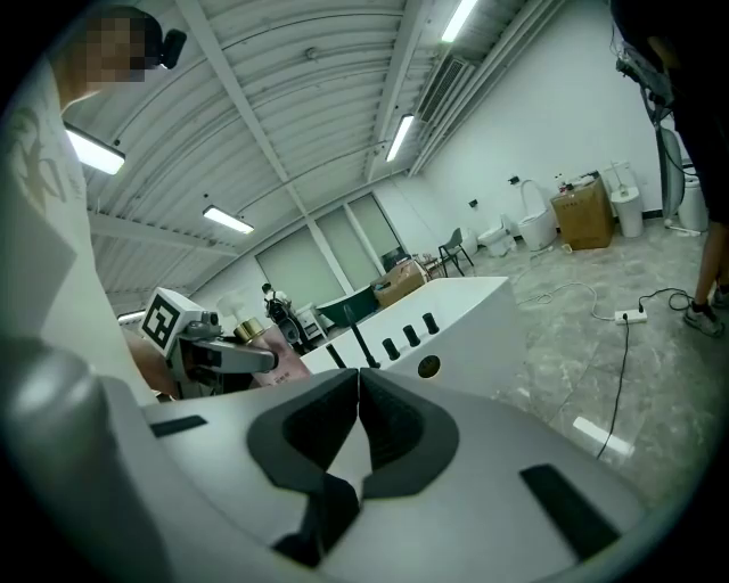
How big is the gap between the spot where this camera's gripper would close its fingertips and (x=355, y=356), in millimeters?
1241

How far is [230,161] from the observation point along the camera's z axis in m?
1.49

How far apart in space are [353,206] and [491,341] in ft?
13.85

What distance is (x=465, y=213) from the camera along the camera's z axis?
11.522 feet

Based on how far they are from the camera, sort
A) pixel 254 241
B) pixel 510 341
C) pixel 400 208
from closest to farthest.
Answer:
pixel 510 341 < pixel 254 241 < pixel 400 208

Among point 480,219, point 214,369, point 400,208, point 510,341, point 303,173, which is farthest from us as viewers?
point 400,208

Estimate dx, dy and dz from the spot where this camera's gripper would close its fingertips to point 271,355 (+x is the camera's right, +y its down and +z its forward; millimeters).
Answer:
(-104, 29, 80)

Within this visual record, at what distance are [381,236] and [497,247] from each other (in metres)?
2.62

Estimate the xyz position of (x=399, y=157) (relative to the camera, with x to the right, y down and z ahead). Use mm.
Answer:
(856, -3093, 3465)

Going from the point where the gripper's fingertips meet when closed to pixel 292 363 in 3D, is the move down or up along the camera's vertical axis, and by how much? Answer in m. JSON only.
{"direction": "down", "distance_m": 0.051}

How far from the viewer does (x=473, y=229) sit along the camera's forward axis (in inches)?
138.98

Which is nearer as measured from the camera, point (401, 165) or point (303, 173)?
point (303, 173)

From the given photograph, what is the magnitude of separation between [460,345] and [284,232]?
4304mm

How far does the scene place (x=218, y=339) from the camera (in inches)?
7.34

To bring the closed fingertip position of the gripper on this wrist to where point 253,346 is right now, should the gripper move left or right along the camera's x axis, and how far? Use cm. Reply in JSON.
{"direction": "left", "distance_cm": 13.4}

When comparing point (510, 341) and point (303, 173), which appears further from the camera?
point (303, 173)

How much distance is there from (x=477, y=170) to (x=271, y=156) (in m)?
3.53

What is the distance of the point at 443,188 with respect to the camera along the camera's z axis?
3710 mm

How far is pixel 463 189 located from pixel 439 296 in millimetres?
3330

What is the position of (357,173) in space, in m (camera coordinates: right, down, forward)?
(-0.136, -2.586, 3.469)

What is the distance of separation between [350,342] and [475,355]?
0.87 metres

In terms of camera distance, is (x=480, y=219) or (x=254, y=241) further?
(x=254, y=241)

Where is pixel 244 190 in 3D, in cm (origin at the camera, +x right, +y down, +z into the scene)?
(-182.0, -149.3, 212.1)

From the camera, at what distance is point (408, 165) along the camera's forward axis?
3.92 meters

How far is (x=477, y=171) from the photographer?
8.522ft

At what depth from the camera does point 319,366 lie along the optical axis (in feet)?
3.99

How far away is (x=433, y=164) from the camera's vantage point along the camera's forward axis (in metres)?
3.54
